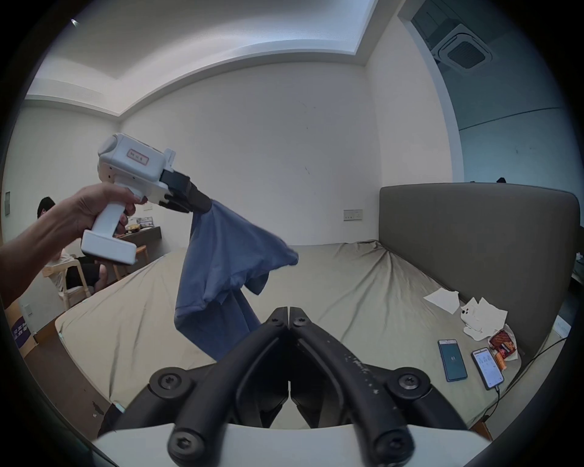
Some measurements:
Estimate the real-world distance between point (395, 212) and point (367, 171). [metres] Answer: Approximately 0.492 m.
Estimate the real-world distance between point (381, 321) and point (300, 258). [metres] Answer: Approximately 0.753 m.
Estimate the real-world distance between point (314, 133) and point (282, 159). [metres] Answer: Approximately 0.376 m.
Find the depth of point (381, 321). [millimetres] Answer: Approximately 509 mm.
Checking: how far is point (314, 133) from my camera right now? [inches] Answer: Approximately 52.4 in.
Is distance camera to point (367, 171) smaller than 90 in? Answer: Yep.
